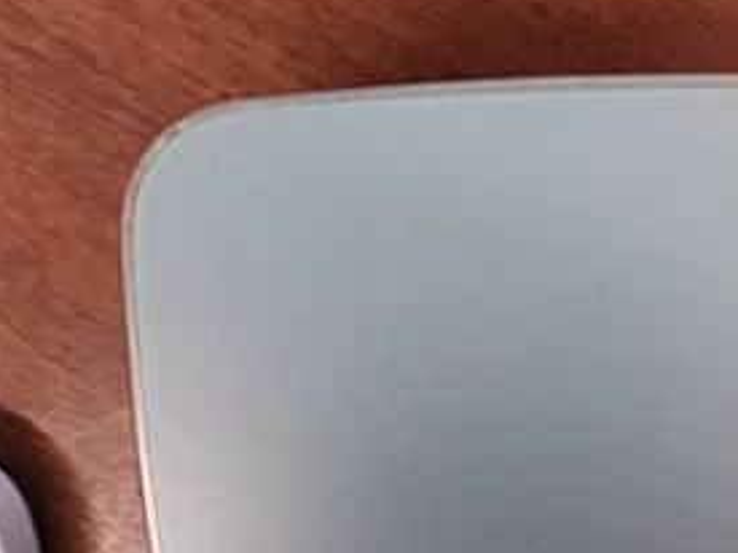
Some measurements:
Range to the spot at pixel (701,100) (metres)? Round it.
0.07 metres.

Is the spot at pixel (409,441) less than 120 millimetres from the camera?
Yes.

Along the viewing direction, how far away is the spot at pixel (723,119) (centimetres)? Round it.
7 centimetres.

